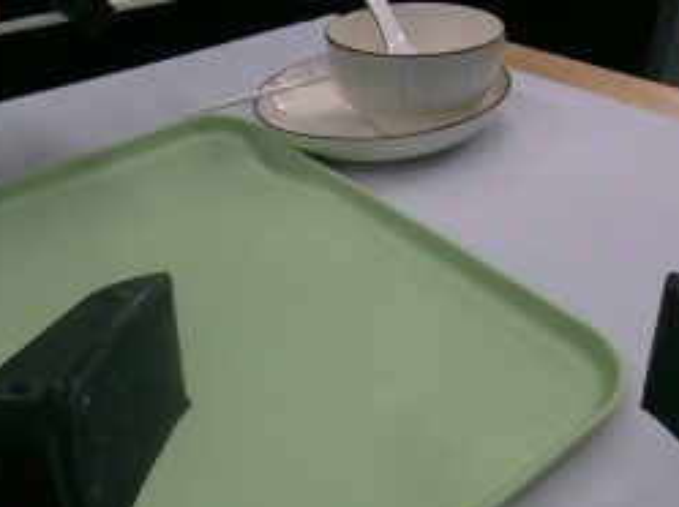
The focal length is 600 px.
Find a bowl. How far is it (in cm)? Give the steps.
Location: (429, 85)
Endpoints: (331, 61), (500, 61)
Size in pixels = 500 - 331 = 169 px
Actual size ≈ 10.7 cm
Depth = focal length · actual size / size in pixels = 600 · 10.7 / 169 = 38.0 cm
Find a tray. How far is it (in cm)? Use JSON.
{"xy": [399, 385], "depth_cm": 24.2}
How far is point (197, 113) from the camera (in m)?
0.463
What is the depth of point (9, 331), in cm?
29.0
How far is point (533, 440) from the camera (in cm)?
21.7
